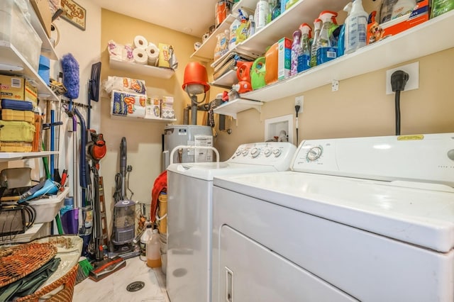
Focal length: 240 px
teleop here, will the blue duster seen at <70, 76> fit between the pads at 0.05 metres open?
no

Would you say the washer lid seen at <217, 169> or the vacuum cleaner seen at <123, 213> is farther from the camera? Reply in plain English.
Between the washer lid seen at <217, 169> and the vacuum cleaner seen at <123, 213>, the greater distance from the camera belongs to the vacuum cleaner.

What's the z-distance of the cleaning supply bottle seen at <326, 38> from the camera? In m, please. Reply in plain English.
Measured from the camera, the cleaning supply bottle seen at <326, 38> is 1.229 metres away.

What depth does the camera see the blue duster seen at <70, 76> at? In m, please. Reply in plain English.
In camera coordinates, the blue duster seen at <70, 76> has a depth of 2.014 metres.

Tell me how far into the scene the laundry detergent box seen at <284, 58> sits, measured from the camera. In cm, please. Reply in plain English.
The estimated depth of the laundry detergent box seen at <284, 58> from the camera is 139.7 centimetres.

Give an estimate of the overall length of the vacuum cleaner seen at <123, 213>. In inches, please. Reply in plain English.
End to end, the vacuum cleaner seen at <123, 213> spans about 45.6 inches.

